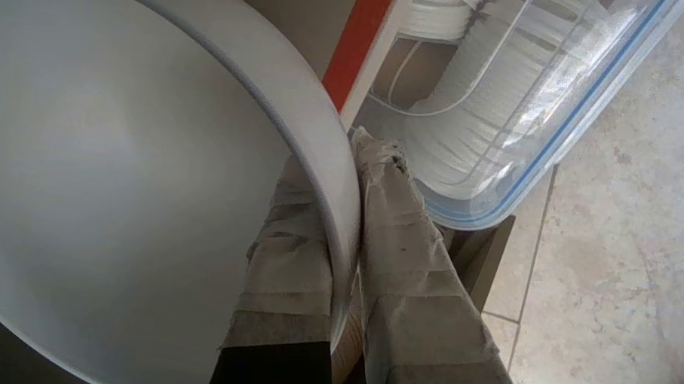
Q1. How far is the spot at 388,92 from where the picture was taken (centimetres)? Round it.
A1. The depth is 37 centimetres.

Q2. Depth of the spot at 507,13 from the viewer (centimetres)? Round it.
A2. Maybe 32 centimetres.

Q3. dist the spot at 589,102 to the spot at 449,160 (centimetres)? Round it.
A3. They're about 10 centimetres apart.

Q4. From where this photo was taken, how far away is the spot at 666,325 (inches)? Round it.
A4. 25 inches.

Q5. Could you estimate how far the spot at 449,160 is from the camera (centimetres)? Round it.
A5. Roughly 35 centimetres from the viewpoint.

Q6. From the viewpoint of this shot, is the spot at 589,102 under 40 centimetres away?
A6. yep

